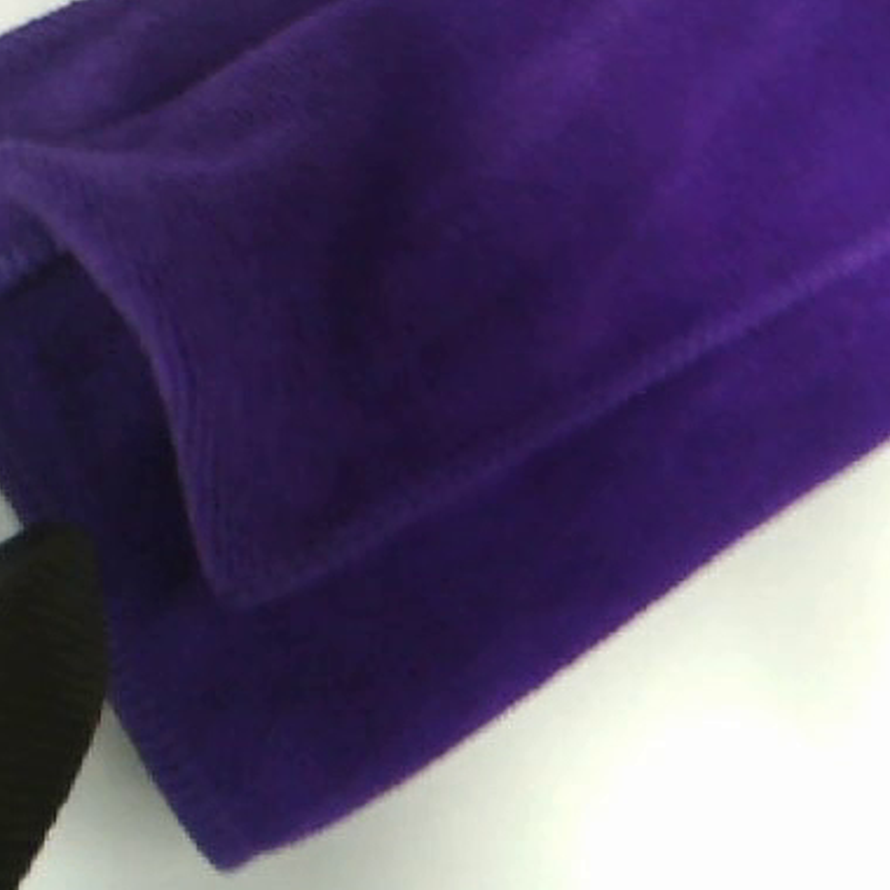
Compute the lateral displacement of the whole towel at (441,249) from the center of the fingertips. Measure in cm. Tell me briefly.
1.4 cm left, approximately.

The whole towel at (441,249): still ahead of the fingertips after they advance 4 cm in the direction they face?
Yes

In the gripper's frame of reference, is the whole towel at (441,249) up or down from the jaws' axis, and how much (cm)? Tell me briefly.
Target offset 2.2 cm up.

